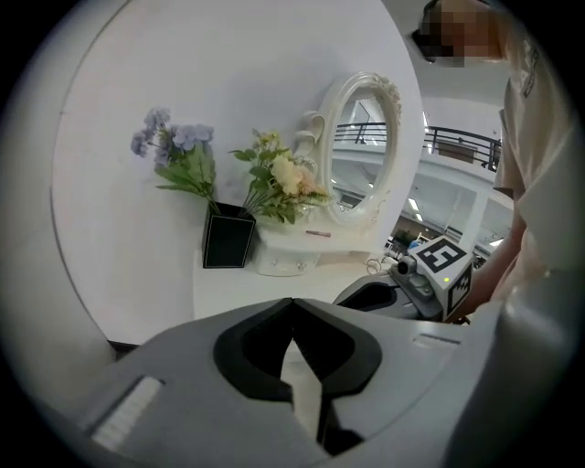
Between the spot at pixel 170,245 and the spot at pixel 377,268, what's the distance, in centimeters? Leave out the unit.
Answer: 83.6
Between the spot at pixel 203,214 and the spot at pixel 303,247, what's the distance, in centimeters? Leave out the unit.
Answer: 25.7
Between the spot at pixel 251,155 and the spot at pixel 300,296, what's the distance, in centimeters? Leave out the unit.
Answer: 31.4
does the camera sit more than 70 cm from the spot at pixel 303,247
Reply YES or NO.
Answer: NO
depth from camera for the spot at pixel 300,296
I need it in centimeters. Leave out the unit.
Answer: 28.3
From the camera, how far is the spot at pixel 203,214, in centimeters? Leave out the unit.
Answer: 30.3
